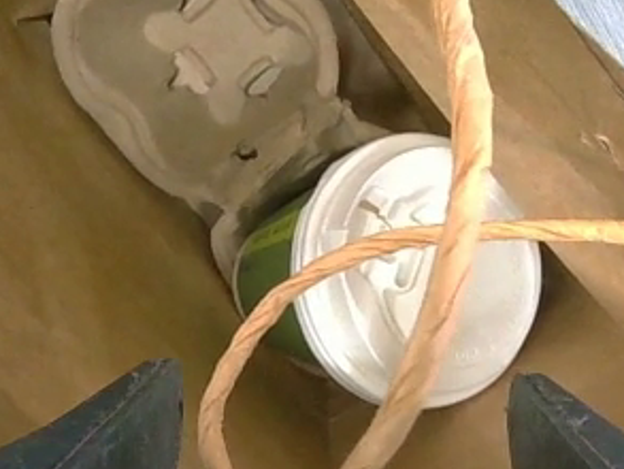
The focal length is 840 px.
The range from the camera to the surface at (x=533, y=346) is 269 mm.
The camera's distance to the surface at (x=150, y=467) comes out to 128 mm.
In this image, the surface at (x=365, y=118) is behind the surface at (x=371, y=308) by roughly 82 mm.
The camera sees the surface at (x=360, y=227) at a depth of 256 mm.
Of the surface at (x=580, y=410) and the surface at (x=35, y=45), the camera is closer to the surface at (x=580, y=410).
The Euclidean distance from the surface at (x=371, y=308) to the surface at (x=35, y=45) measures 163 mm.
